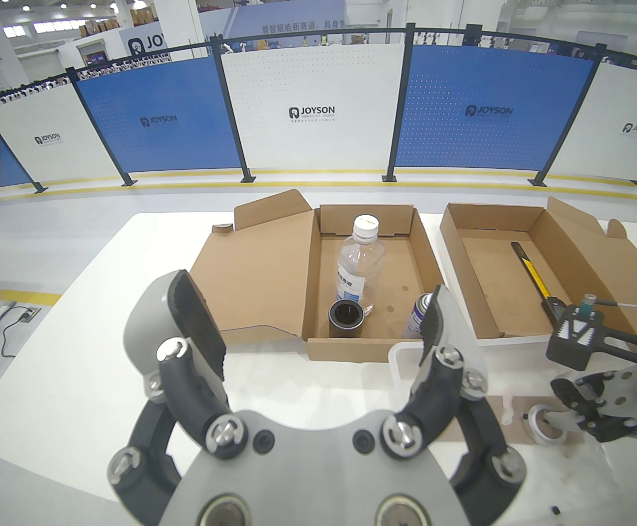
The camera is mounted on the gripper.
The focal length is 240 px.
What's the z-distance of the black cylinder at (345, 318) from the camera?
35.1 centimeters.
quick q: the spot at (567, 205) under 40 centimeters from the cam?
No.
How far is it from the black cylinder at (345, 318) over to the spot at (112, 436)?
36.8 centimeters.
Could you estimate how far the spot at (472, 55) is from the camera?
161.1 centimeters.
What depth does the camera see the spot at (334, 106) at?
198.9 centimeters.
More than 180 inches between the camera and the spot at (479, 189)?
No.
